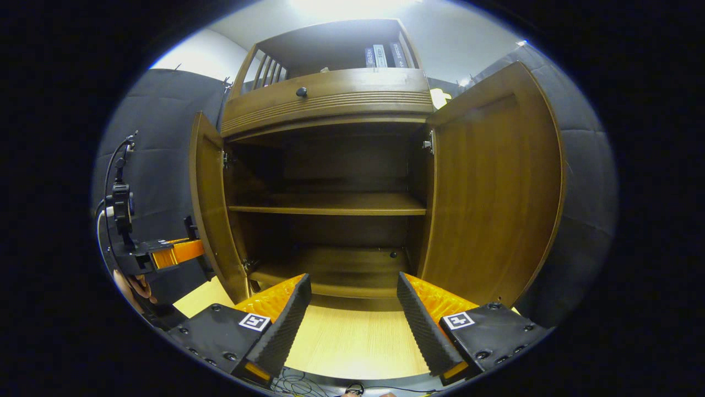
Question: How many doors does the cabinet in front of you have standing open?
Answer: Two doors are standing open.

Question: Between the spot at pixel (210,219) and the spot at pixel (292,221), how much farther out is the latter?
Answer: about 0.433 m

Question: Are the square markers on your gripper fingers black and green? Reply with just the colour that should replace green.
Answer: White

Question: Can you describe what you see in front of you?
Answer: A brown wooden cabinet stands in front of me with its lower compartment open, and there is a drawer and an open shelf section above it. My gripper's black and orange fingers reach in from the bottom of the view over a pale wooden surface. Dark curtains or panels hang on either side.

